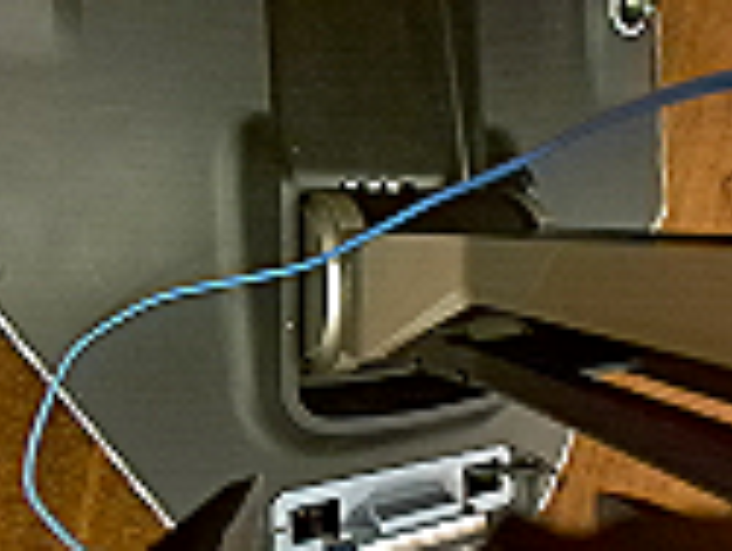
The estimated distance from the surface at (284, 483) to the surface at (260, 430) is 46 millimetres.
Of the surface at (20, 296) and the surface at (412, 149), the one nearer the lens is the surface at (20, 296).
Taking depth into account, the surface at (641, 172) and the surface at (418, 313) are 394 millimetres apart.
Looking through the camera, the surface at (284, 483) is about 381 millimetres away.
